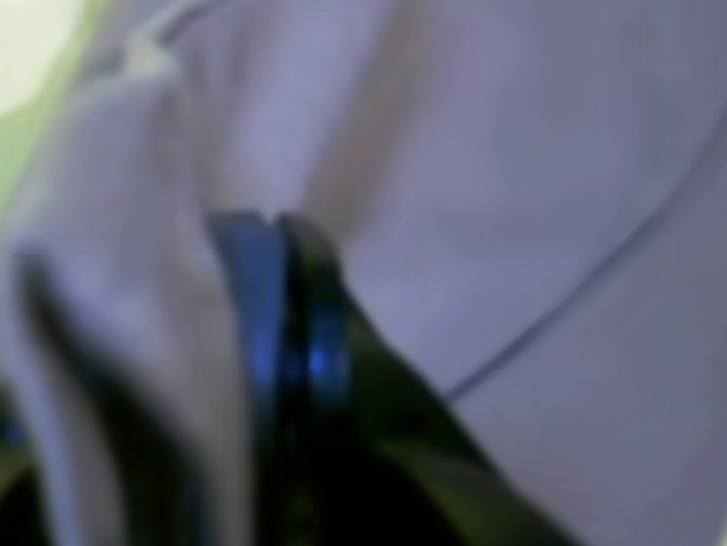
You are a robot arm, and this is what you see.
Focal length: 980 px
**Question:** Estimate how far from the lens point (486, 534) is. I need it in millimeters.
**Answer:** 76

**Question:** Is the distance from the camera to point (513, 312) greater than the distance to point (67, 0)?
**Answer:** Yes.

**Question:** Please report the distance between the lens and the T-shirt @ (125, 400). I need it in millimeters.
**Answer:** 96

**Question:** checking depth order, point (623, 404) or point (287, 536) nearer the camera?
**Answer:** point (287, 536)

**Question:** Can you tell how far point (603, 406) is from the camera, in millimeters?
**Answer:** 237

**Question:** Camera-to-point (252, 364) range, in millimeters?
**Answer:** 104

